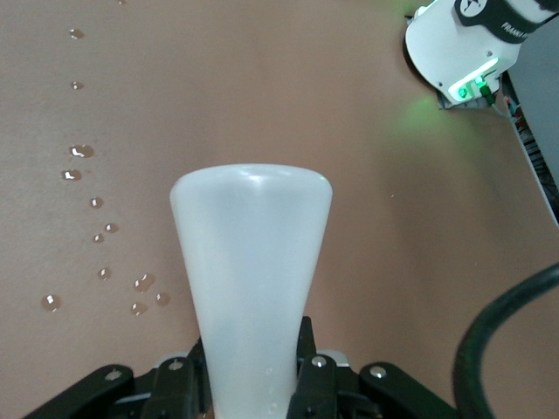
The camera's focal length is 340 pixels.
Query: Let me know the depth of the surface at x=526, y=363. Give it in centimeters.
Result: About 47.4 centimeters
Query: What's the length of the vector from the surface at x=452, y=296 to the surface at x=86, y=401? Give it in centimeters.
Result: About 45.9 centimeters
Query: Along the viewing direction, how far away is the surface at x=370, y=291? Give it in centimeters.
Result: About 39.6 centimeters
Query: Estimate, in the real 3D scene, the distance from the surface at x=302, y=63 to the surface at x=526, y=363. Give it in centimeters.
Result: About 52.4 centimeters
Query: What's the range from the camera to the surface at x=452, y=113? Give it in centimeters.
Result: About 57.5 centimeters
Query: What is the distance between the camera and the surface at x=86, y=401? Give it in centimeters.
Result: About 9.6 centimeters
